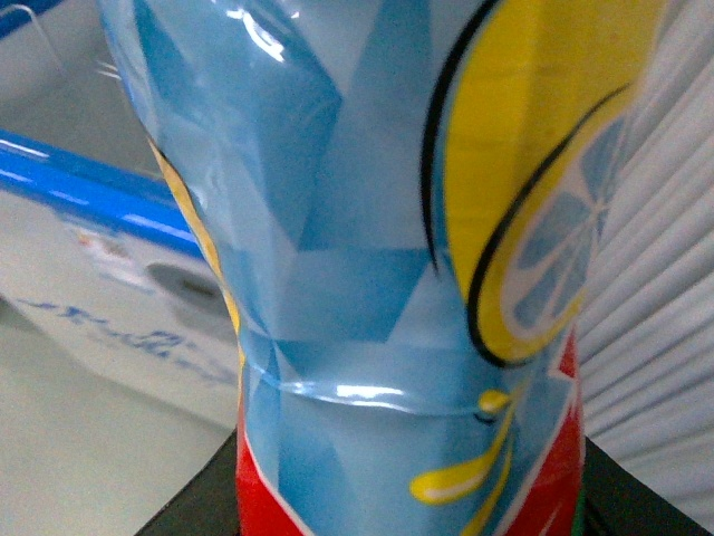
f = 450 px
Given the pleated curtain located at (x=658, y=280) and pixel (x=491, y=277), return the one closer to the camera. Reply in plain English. Comparing the pleated curtain located at (x=658, y=280) with pixel (x=491, y=277), the nearer to the camera is pixel (x=491, y=277).
